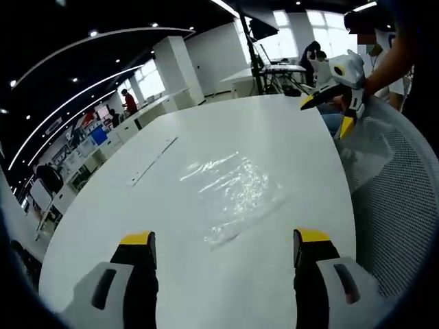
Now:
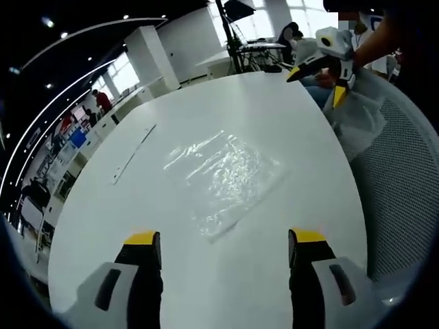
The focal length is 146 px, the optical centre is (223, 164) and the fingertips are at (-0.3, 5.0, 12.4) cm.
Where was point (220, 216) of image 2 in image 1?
[224, 228]
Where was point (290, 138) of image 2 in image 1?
[297, 164]
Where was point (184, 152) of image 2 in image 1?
[201, 168]
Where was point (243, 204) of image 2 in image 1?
[245, 220]
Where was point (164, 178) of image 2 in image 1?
[180, 189]
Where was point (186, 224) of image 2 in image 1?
[193, 231]
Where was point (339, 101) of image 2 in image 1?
[345, 131]
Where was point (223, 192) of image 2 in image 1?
[230, 208]
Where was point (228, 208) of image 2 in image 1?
[231, 222]
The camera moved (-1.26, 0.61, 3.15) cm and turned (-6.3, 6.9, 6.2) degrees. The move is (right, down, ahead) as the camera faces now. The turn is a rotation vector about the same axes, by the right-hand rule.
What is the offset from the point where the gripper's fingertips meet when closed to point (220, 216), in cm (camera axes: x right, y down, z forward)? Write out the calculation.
In image 1: (224, 228)
Lens distortion: small
With the camera's turn undone = (224, 228) rotated by (6.3, -6.9, -6.2) degrees = (213, 210)
Parallax in x = 213 - 220 = -7 px, too small to triangulate
Depth ≈ 21.1 cm
Right of the camera ≈ -0.4 cm
Down from the camera ≈ 7.9 cm
From the fingertips = (right, down, depth) - fingertips = (-0.4, 7.9, 21.1) - (-0.3, 5.0, 12.4) = (-0.1, 2.9, 8.7) cm
Between the fingers? no
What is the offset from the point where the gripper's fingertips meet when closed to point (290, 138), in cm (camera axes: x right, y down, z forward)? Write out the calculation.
In image 1: (297, 164)
Lens distortion: too large to triangulate
Depth ≈ 27.8 cm
Right of the camera ≈ 14.1 cm
Down from the camera ≈ -5.6 cm
From the fingertips = (right, down, depth) - fingertips = (14.1, -5.6, 27.8) - (-0.3, 5.0, 12.4) = (14.4, -10.6, 15.4) cm
Between the fingers? no
